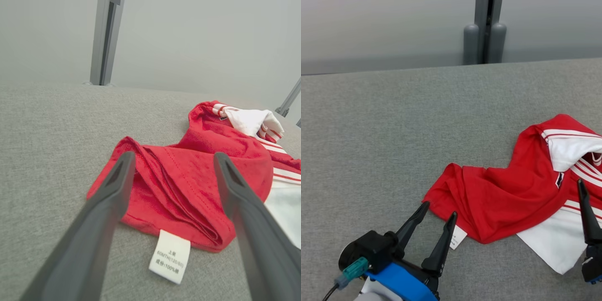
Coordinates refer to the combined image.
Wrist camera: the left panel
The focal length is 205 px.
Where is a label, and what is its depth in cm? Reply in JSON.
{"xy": [169, 256], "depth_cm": 14.6}
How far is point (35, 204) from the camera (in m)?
0.150
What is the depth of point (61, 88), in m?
0.308
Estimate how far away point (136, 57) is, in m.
0.654
